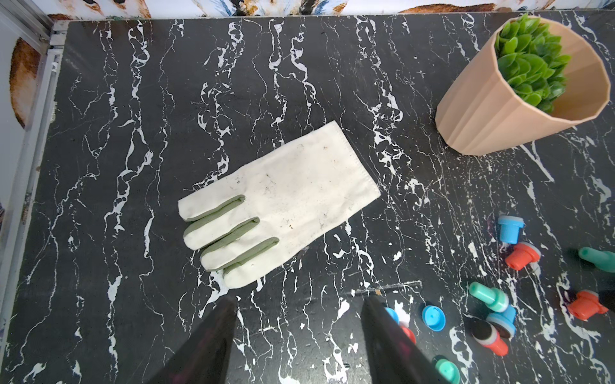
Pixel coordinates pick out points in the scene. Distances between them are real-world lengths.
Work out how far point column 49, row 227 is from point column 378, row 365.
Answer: 39.8 centimeters.
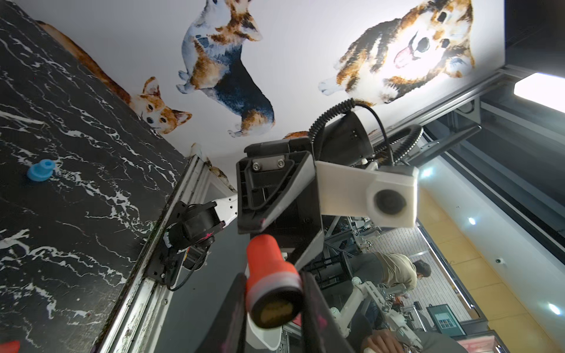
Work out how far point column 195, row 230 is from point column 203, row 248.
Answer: 12.0 centimeters.
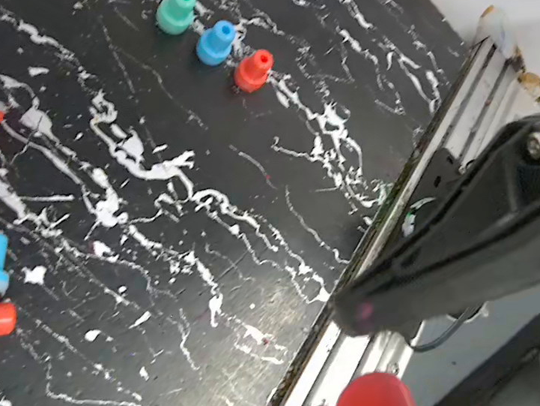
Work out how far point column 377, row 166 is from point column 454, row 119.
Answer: 13.5 centimeters.
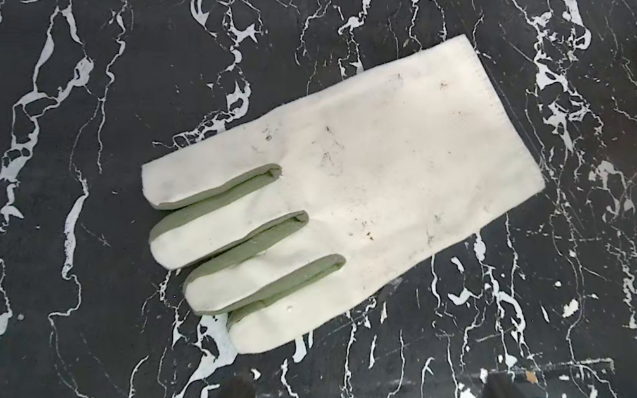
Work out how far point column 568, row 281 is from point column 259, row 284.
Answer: 21.4 centimeters.
